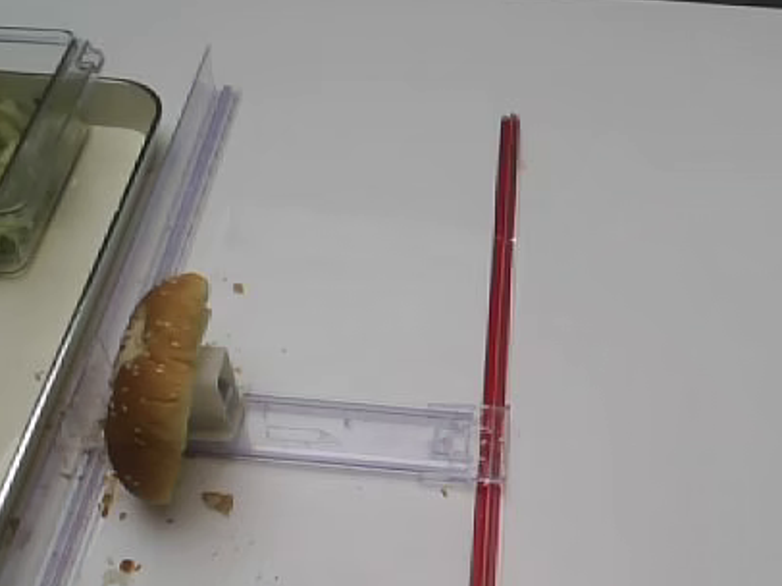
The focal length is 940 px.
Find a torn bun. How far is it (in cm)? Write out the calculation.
Position in the image: (155, 365)
Edges: (134, 494), (173, 278)
Size in the image = √((173 − 134)² + (494 − 278)²) = 219 px
Physical size ≈ 8.2 cm
Distance = focal length × physical size ÷ size in the image = 940 × 8.2 ÷ 219 = 35.2 cm
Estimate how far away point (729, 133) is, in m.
0.544
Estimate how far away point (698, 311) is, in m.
0.461
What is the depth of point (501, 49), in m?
0.586
